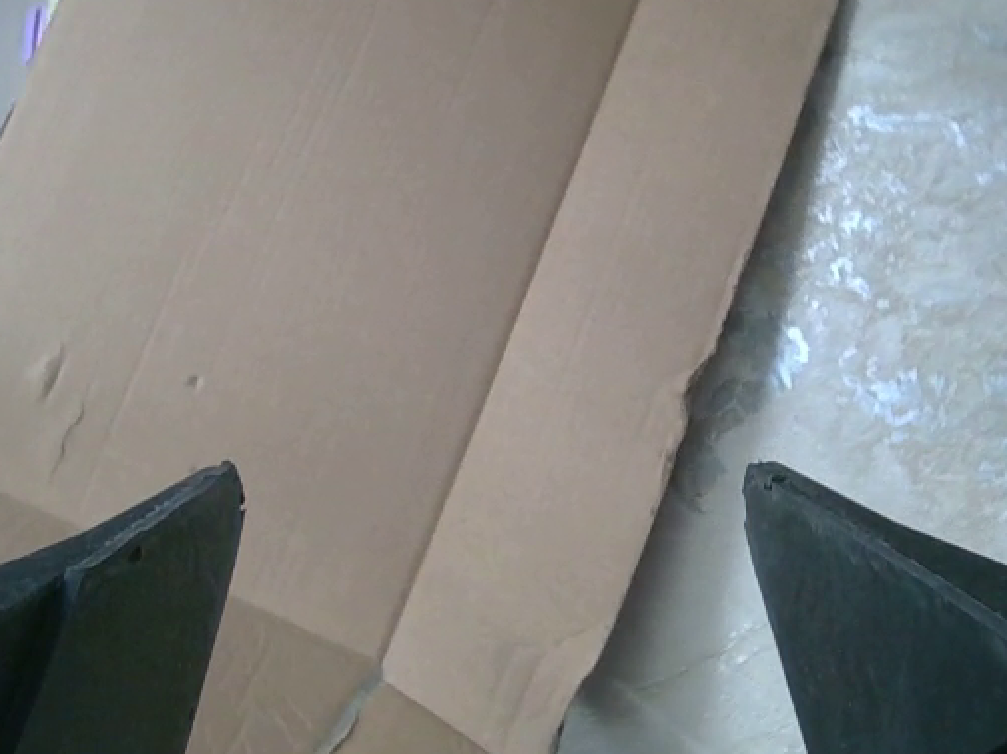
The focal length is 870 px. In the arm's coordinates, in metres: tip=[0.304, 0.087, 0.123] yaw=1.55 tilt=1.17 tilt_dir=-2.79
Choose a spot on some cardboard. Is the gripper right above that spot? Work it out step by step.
Cardboard: pixel (367, 208)
Spot straight below the gripper: (767, 466)
Gap right in the image ≈ -0.100 m
Gap up in the image ≈ 0.080 m
Image right, in the arm's axes = (cos(yaw), sin(yaw)) = (cos(1.55), sin(1.55)) = (0.021, 1.000)
Image up, in the arm's axes = (-sin(yaw), cos(yaw)) = (-1.000, 0.021)
Move = gap right · image right + gap up · image up = -0.100 · (0.021, 1.000) + 0.080 · (-1.000, 0.021) = (-0.082, -0.098) m
Goal = tip + move = (0.304, 0.087) + (-0.082, -0.098) = (0.222, -0.011) m
Distance to move = √((-0.082)² + (-0.098)²) = 0.128 m
Lined up (within 0.02 m)? 0.128 ≥ 0.02, so no
